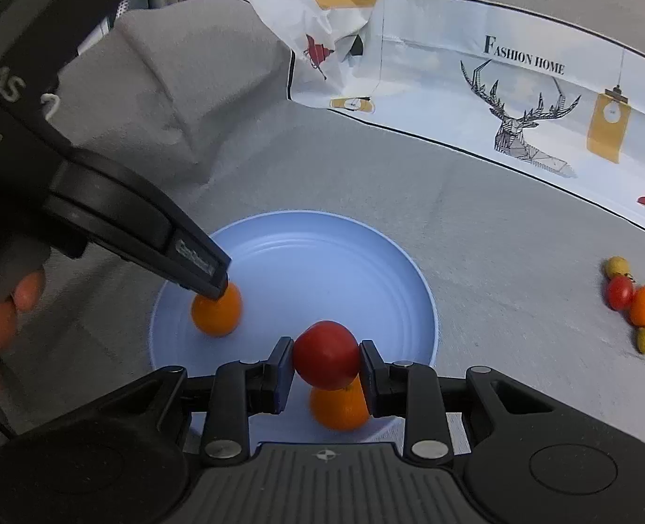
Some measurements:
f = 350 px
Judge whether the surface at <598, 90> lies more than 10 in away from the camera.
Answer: yes
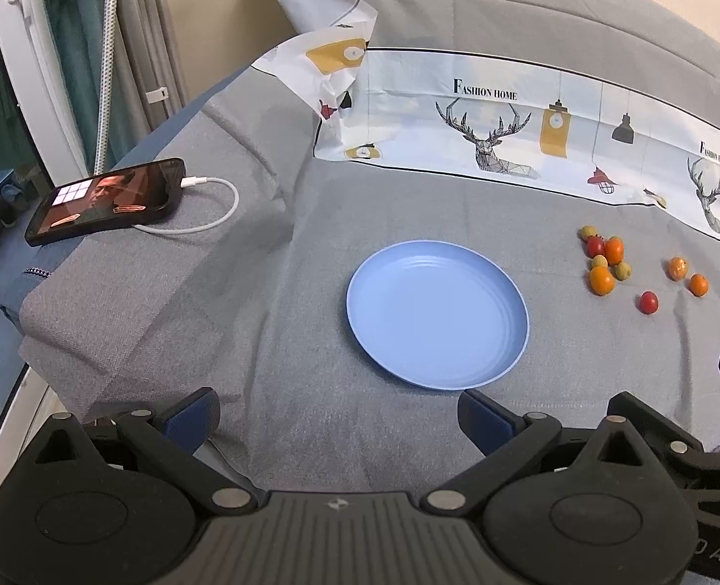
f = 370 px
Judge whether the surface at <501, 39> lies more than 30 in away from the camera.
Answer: no
